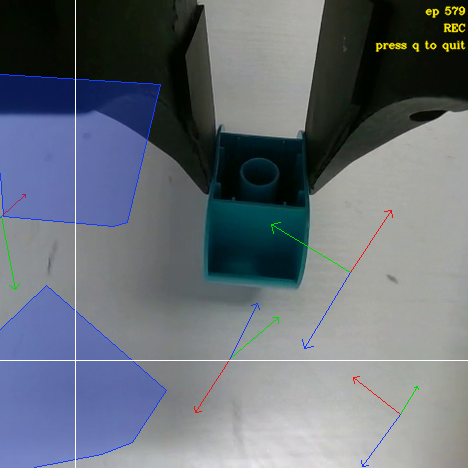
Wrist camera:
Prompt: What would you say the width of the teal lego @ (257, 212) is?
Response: about 1.3 in

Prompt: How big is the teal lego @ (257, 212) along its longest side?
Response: about 2.1 in

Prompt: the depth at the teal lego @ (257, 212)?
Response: about 4.9 in

